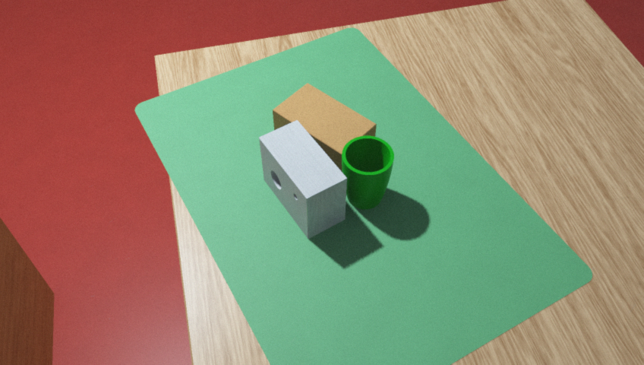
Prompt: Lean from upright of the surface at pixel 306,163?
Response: 90°

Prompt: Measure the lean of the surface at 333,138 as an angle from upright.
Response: 90°

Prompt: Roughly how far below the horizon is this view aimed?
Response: 51°

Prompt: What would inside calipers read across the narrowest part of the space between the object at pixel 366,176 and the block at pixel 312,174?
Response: 11 millimeters

